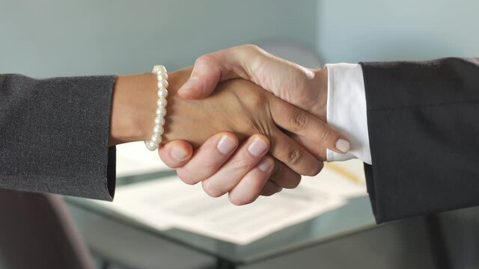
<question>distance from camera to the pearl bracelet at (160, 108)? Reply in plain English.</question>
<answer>Measured from the camera, the pearl bracelet at (160, 108) is 78.3 centimeters away.</answer>
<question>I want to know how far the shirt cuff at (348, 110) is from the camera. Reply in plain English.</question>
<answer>The camera depth at the shirt cuff at (348, 110) is 80.1 centimeters.</answer>
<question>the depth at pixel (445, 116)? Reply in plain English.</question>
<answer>Pixel (445, 116) has a depth from the camera of 77.1 centimeters.</answer>
